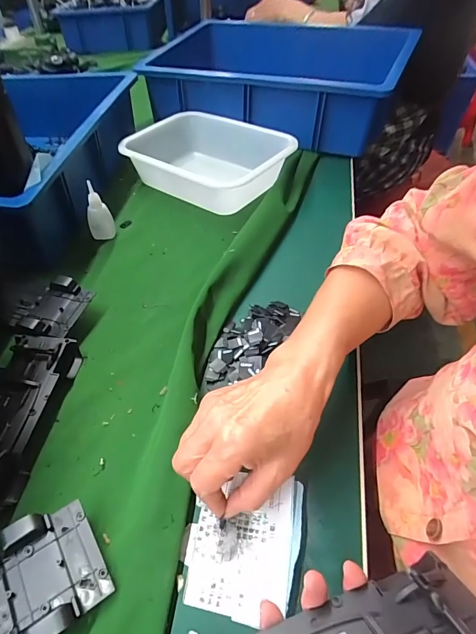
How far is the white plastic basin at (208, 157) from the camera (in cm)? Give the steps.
Edges: (119, 142), (275, 182)
Physical span: about 26.1 cm
Apparent span = sqrt((275 - 119)^2 + (182 - 142)^2) = 161 px
Focal length: about 390 px
Depth = focal length * physical span / apparent span = 390 * 26.1 / 161 = 63.2 cm
